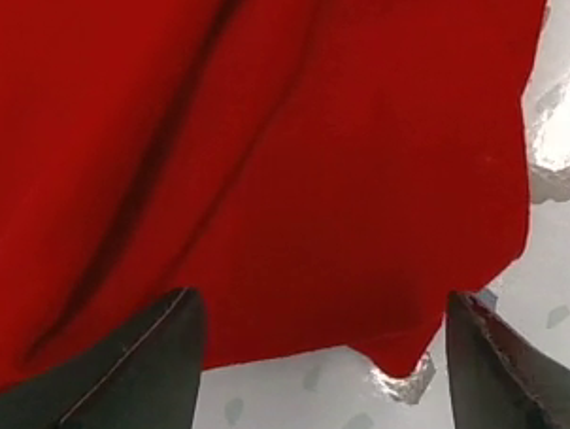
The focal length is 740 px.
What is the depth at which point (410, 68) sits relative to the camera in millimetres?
177

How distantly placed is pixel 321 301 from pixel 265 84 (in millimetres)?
59

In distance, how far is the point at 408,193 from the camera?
18.4cm

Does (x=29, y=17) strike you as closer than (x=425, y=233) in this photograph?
Yes

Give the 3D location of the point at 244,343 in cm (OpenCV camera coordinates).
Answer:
(-1.0, 3.4, 19.8)

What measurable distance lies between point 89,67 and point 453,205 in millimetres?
93

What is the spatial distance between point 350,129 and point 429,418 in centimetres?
8.7

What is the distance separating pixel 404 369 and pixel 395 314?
1.8cm

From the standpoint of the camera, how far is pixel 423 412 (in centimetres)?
20.8

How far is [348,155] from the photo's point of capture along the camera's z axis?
18.2 cm

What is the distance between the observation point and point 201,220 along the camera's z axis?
181mm

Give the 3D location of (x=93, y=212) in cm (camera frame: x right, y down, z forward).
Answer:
(-4.1, -0.1, 16.5)

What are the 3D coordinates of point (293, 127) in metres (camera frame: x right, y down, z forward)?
(0.002, -0.021, 0.180)

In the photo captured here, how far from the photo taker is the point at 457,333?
0.130m

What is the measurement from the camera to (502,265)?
0.189 metres

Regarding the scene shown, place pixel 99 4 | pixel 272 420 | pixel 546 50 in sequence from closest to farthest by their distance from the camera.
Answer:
pixel 99 4
pixel 546 50
pixel 272 420

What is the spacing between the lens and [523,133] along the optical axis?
0.586ft

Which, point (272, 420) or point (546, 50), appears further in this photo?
point (272, 420)

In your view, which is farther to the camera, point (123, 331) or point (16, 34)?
point (16, 34)

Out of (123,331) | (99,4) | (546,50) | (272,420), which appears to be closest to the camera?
(123,331)

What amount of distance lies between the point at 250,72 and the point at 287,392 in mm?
93

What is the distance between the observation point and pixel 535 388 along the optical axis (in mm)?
91
